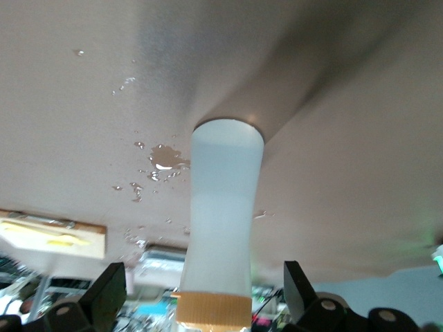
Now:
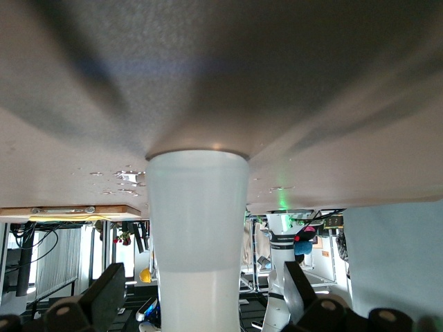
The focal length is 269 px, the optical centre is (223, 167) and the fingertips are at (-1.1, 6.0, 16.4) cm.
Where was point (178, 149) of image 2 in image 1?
[226, 117]
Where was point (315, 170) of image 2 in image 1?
[301, 179]
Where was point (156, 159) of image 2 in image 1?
[206, 125]
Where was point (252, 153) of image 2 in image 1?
[268, 135]
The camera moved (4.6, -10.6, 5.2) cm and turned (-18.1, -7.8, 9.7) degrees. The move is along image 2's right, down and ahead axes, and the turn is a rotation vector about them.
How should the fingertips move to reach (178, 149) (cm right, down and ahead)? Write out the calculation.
In image 1: (226, 117)
Lens distortion: small
Corrected for the turn = (226, 117) rotated by (18.1, 7.8, -9.7) degrees = (248, 16)
Shift in y = 16 - 149 = -133 px
Pixels from centre = 16 - 167 = -151 px
Depth = (focal length × move down - pixels from centre × move ahead) / shift = (269 × (-10.6) - (-151) × 5.2) / (-133) = (-2851.4 - (-785.2)) / (-133) = -2066.2 / (-133) = 15.5 cm
Right of the camera = (x - centre x) × depth / focal length = (178 - 223) × 15.5 / 269 = -2.6 cm
Down from the camera = (y - centre y) × depth / focal length = (149 - 167) × 15.5 / 269 = -1.0 cm
Offset = (right, down, depth) - fingertips = (-2.6, -1.0, 15.5) - (-1.1, 6.0, 16.4) = (-1.5, -7.0, -0.9) cm
Between the fingers? no
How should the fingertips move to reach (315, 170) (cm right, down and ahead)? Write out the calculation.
In image 1: (301, 179)
Lens distortion: small
Corrected for the turn = (301, 179) rotated by (18.1, 7.8, -9.7) degrees = (341, 72)
Shift in y = 72 - 170 = -98 px
Pixels from centre = 72 - 167 = -95 px
Depth = (focal length × move down - pixels from centre × move ahead) / shift = (269 × (-10.6) - (-95) × 5.2) / (-98) = (-2851.4 - (-494)) / (-98) = -2357.4 / (-98) = 24.1 cm
Right of the camera ≈ 8.4 cm
Down from the camera ≈ 0.3 cm
Offset = (right, down, depth) - fingertips = (8.4, 0.3, 24.1) - (-1.1, 6.0, 16.4) = (9.5, -5.7, 7.7) cm
Between the fingers? no
